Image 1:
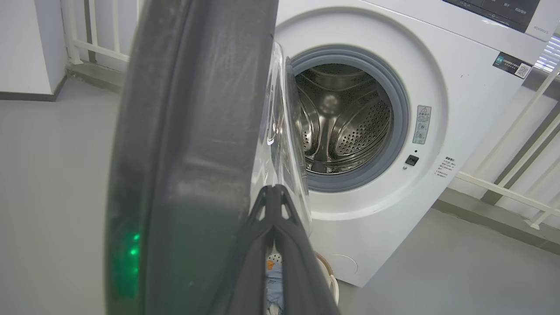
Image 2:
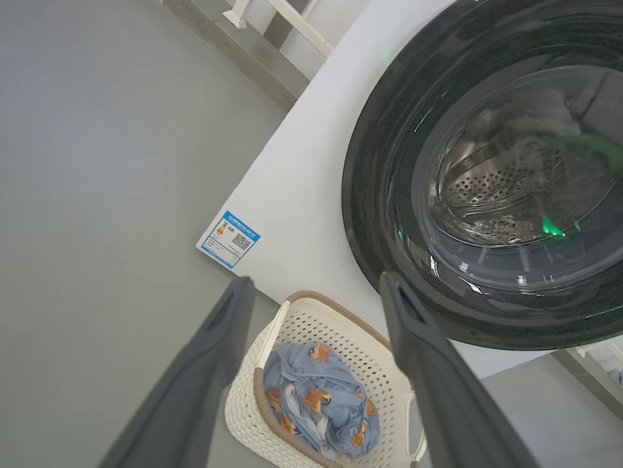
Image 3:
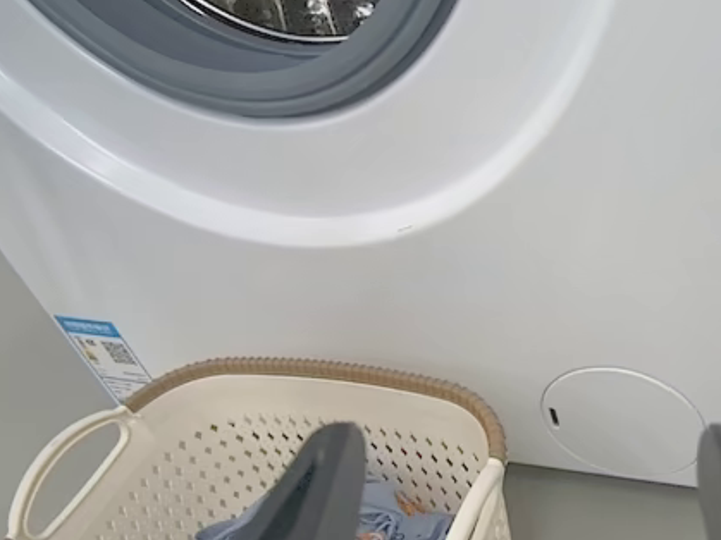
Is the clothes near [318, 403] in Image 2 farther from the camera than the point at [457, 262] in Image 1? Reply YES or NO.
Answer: NO
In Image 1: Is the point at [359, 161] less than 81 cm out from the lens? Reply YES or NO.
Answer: YES
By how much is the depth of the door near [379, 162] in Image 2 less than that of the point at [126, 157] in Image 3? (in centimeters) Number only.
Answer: 19.4
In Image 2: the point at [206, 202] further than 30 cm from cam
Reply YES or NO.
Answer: YES
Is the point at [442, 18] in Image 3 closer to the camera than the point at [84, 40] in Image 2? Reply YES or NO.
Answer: YES
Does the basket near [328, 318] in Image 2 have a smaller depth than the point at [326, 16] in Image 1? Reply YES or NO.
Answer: NO
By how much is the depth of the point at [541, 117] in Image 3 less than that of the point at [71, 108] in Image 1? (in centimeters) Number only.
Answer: 69.0
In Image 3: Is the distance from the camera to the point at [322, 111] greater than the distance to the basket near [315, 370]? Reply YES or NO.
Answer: NO
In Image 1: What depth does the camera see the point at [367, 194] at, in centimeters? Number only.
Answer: 50.7
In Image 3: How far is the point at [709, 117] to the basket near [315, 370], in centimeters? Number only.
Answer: 30.5
